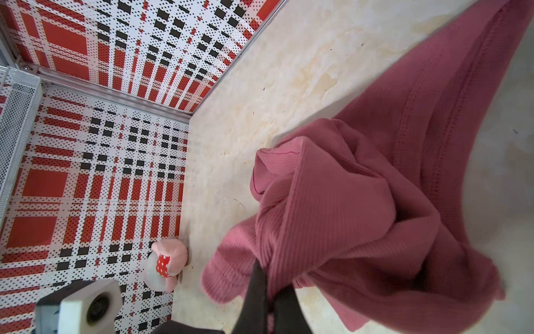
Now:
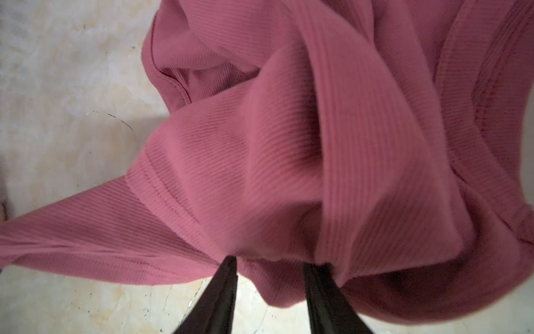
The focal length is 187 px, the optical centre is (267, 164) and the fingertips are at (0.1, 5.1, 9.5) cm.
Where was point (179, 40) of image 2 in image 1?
[265, 176]
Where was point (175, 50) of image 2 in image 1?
[264, 181]
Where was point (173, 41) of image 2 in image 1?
[262, 177]
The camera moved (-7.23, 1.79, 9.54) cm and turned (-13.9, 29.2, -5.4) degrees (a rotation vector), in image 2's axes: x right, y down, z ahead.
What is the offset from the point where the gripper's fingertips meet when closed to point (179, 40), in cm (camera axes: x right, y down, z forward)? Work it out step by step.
In image 1: (265, 176)
Lens distortion: small, but non-square pixels can throw off triangulation
Depth by eye ≈ 12.9 cm
Right of the camera ≈ -6.1 cm
Down from the camera ≈ -8.0 cm
From the fingertips = (right, down, depth) − fingertips = (-6.1, -8.0, 12.9) − (0.1, 5.1, 9.5) = (-6.2, -13.1, 3.4) cm
Would closing now pinch that exact spot? no
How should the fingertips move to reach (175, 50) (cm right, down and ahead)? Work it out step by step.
In image 1: (264, 181)
Lens distortion: small, but non-square pixels can throw off triangulation
Depth by eye ≈ 13.2 cm
Right of the camera ≈ -6.5 cm
Down from the camera ≈ -7.5 cm
From the fingertips = (right, down, depth) − fingertips = (-6.5, -7.5, 13.2) − (0.1, 5.1, 9.5) = (-6.6, -12.6, 3.7) cm
Would closing now pinch that exact spot? no
